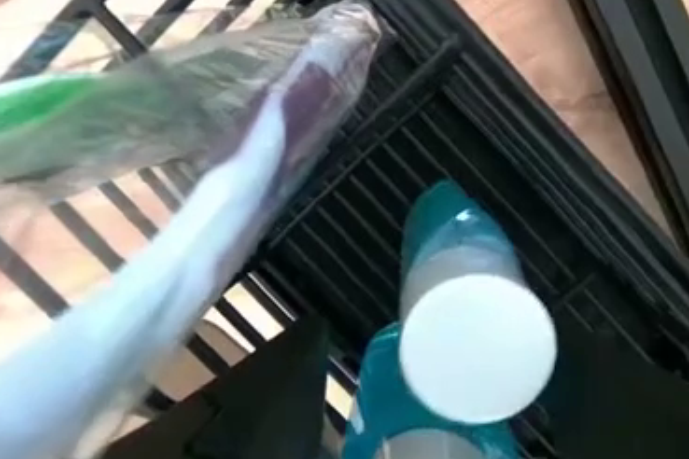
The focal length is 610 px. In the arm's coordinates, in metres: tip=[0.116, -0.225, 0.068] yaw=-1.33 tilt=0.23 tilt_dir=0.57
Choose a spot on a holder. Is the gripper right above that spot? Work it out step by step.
Holder: pixel (394, 161)
Where the gripper would land: (434, 339)
Error right in the image ≈ -0.011 m
Error up in the image ≈ 0.031 m
Image right, in the arm's axes = (cos(yaw), sin(yaw)) = (cos(-1.33), sin(-1.33)) = (0.238, -0.971)
Image up, in the arm's axes = (-sin(yaw), cos(yaw)) = (0.971, 0.238)
Move = error right * image right + error up * image up = -0.011 * (0.238, -0.971) + 0.031 * (0.971, 0.238) = (0.027, 0.018) m
Goal = tip + move = (0.116, -0.225) + (0.027, 0.018) = (0.143, -0.207) m
Distance to move = sqrt(0.027^2 + 0.018^2) = 0.032 m
Lined up (within 0.02 m)? 0.032 >= 0.02, so no
